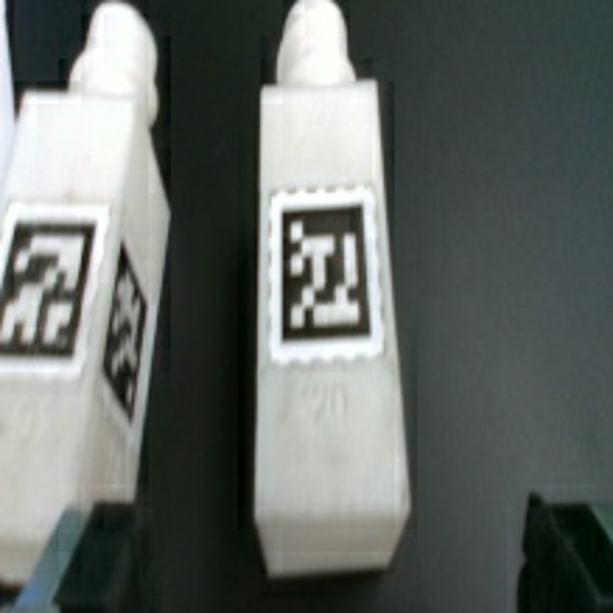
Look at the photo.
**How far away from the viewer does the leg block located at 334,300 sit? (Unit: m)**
0.097

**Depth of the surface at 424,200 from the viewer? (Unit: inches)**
5.5

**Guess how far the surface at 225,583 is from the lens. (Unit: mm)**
110

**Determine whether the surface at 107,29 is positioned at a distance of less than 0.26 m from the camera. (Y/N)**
Y.

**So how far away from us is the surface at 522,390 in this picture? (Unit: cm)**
12.2

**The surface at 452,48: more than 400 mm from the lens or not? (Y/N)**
N.

